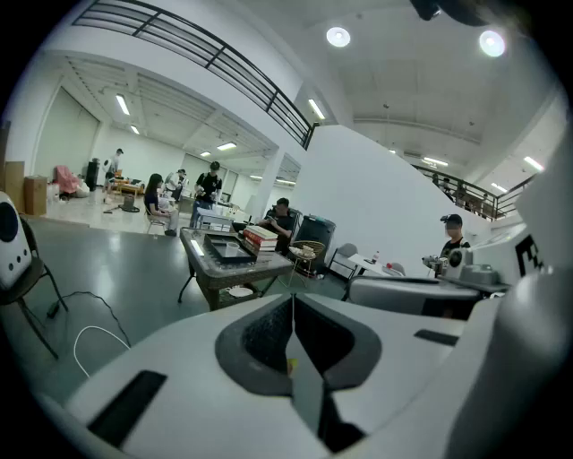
Seen from the camera, the tray at 228,248 lies at a depth of 0.6 meters.
The distance between the lens and the spot at 190,134 is 3.3 meters.
From the camera's viewpoint, the farther of the spot at 406,269 and the spot at 353,199 is the spot at 353,199.
From the lens, the spot at 288,286 is about 1.8 meters away.
The segment joining the tray at 228,248 and the spot at 190,134 has a length of 5.0 meters.
In this image, the depth of the spot at 252,179 is roughly 6.1 meters.
Of the spot at 286,228 and the spot at 388,296, the camera is farther from the spot at 286,228.
